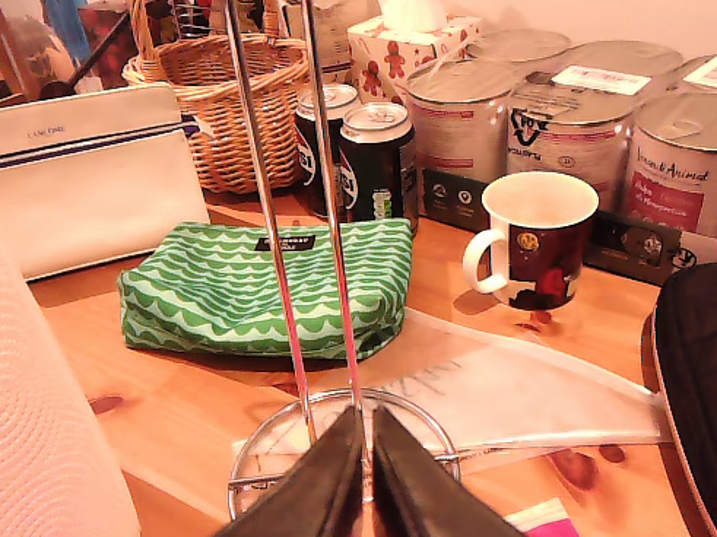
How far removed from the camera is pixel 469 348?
0.471m

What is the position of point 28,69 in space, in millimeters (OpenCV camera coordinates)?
(-524, -316, 1063)

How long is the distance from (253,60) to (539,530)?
60.5 centimetres

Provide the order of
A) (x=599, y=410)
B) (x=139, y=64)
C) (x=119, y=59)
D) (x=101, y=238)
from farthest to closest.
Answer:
(x=119, y=59) → (x=139, y=64) → (x=101, y=238) → (x=599, y=410)

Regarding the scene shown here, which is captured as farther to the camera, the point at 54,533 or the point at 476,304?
the point at 476,304

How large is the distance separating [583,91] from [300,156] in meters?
0.252

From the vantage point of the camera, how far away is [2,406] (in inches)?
10.26

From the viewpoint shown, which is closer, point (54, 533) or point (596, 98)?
point (54, 533)

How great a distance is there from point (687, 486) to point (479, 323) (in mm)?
178

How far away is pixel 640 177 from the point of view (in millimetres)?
489

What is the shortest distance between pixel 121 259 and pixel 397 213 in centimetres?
25.8

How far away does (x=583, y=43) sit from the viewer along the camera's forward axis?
24.58 inches

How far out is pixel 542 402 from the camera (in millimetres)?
420

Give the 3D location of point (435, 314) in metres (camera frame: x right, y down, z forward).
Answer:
(0.060, 0.036, 0.508)

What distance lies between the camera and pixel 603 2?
2.122 feet

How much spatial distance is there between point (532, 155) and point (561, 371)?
0.180 meters

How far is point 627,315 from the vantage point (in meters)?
0.487

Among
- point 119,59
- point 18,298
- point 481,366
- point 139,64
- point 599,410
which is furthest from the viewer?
point 119,59

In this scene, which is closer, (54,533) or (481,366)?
(54,533)

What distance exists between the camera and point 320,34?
2.431 ft

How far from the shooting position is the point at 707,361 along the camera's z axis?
0.386m

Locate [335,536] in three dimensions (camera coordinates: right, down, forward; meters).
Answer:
(-0.003, 0.037, 0.090)

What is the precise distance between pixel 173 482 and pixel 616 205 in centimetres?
38.6
